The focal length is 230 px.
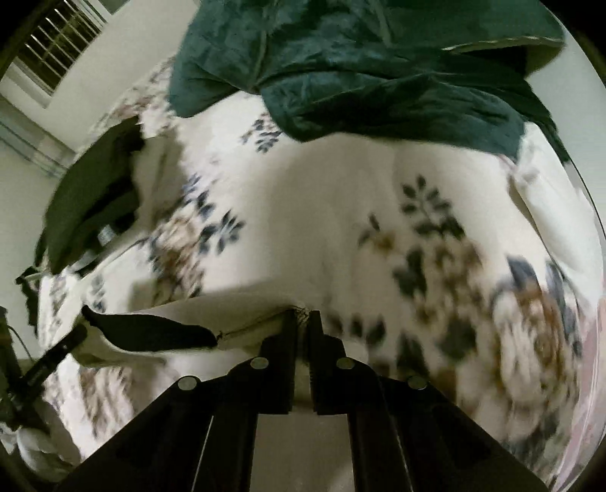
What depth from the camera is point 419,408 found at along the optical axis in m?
0.06

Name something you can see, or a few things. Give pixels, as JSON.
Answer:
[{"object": "window", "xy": [57, 42]}, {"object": "garment", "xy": [159, 337]}]

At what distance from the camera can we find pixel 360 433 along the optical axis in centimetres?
5.1
